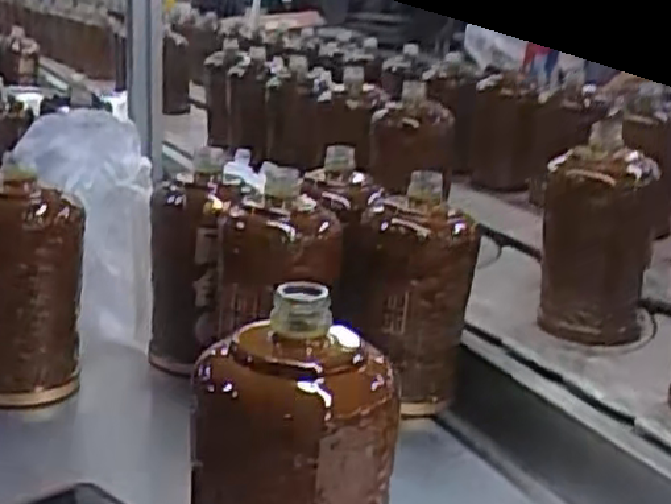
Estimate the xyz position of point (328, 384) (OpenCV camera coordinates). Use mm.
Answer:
(-3, 57, 402)

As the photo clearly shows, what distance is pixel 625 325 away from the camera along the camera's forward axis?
32.90 inches

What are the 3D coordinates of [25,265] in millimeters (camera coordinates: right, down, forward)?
(-220, 10, 657)

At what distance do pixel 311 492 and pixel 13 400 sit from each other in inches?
14.45

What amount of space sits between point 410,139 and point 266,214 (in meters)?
0.400

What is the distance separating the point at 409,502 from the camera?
1.961 feet

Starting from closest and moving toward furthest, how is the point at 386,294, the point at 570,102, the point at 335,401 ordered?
the point at 335,401 → the point at 386,294 → the point at 570,102

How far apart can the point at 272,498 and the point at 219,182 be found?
1.413 ft

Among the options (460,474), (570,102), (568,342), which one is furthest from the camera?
(570,102)

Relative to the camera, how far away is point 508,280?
3.566ft

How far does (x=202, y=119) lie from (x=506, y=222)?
0.735 m

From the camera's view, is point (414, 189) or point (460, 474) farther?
point (414, 189)

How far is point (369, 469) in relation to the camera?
39.9 centimetres

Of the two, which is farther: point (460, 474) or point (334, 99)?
point (334, 99)

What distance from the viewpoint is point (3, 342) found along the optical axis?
68.3cm

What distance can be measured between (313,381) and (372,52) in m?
1.743

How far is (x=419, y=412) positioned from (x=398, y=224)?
0.150 metres

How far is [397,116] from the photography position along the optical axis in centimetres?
113.4

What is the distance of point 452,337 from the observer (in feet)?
2.413

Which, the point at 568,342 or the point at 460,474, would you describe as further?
the point at 568,342

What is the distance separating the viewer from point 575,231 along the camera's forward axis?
0.806 meters

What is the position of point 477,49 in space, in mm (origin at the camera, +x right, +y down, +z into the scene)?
(260, -370, 1728)

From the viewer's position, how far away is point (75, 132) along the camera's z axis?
780 mm
